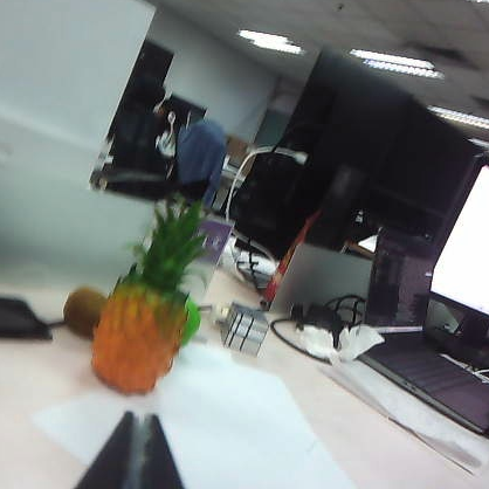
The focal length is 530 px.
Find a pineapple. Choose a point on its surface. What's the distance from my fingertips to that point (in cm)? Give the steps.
Where the fingertips would meet: pixel (140, 422), depth ≈ 9.5 cm
Pineapple: pixel (139, 330), depth ≈ 57.9 cm
Forward = object depth − fingertip depth = 57.9 − 9.5 = 48.4 cm
Right of the fingertips ≈ -4.8 cm
Down from the fingertips ≈ 9.4 cm
Straight-line distance = √(forward² + right² + down²) = √(48.4² + (-4.8)² + 9.4²) = 49.5 cm
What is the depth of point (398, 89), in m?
1.321
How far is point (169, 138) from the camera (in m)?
4.444
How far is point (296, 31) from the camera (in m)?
6.081
